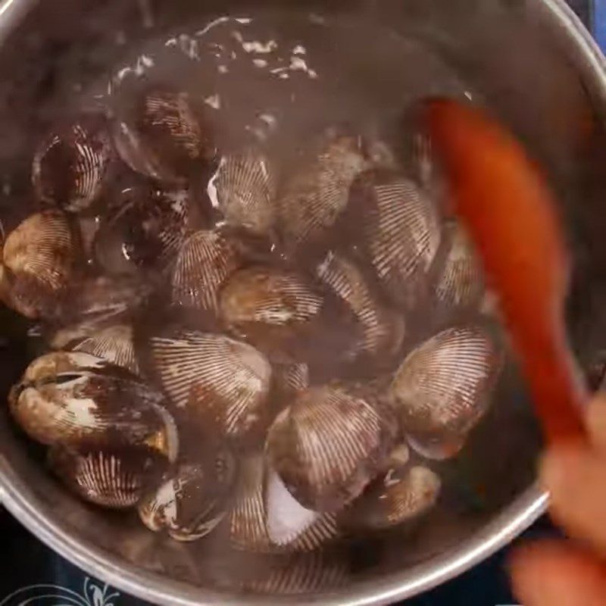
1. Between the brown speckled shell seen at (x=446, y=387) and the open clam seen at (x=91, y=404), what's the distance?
4.7 inches.
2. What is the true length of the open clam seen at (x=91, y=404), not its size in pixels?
2.2 inches.
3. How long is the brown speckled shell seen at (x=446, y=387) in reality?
1.8 inches.
